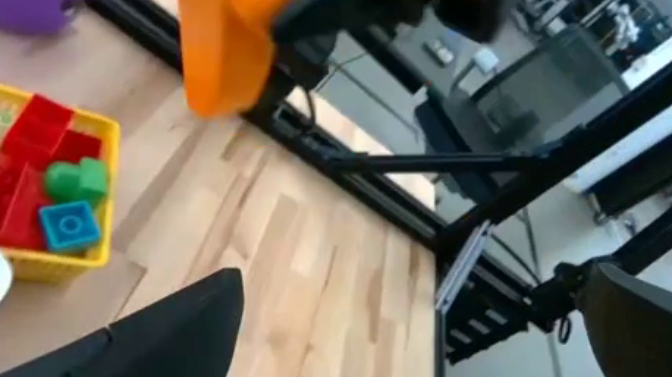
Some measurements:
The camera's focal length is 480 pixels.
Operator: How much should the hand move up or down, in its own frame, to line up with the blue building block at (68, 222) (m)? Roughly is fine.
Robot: 0.08 metres down.
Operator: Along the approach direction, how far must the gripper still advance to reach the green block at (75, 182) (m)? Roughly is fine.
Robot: 0.25 metres.
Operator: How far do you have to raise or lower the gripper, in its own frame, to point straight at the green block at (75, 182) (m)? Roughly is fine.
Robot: 0.05 metres down.
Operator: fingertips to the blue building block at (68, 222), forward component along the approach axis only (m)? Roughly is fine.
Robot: 0.22 metres.
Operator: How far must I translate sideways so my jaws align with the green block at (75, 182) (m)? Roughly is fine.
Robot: 0.23 metres to the left.
